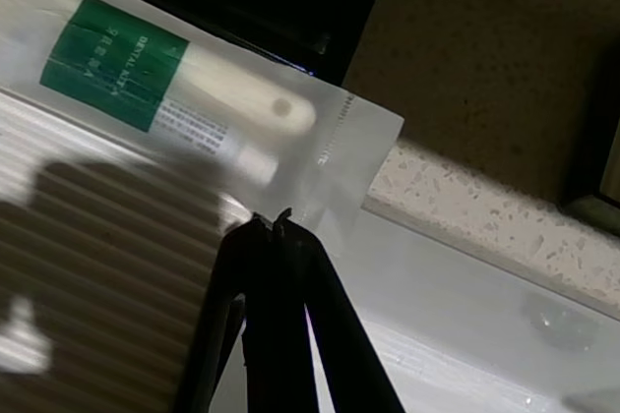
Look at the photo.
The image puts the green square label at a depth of 6.4 inches.
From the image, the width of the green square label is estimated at 1.2 inches.
